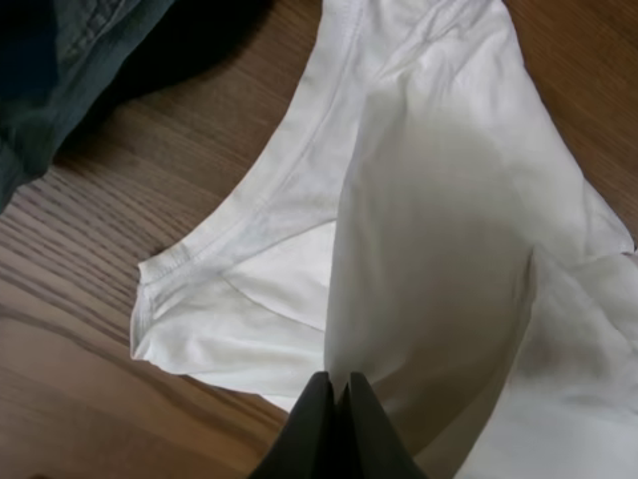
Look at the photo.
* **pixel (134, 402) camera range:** 29.9 cm
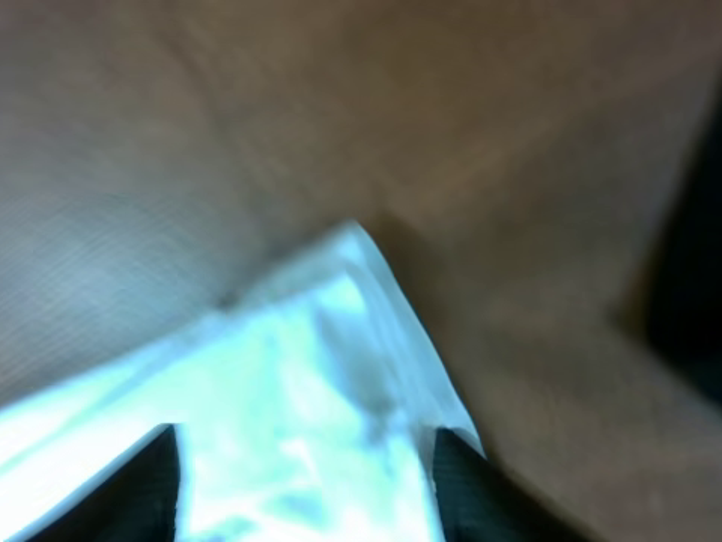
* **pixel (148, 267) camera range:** 14.7 cm
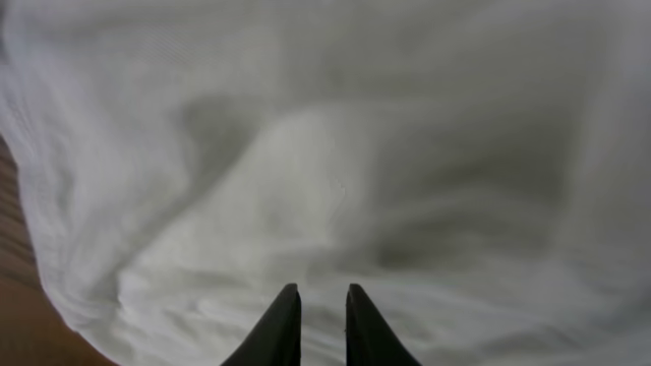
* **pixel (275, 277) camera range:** 13.0 cm
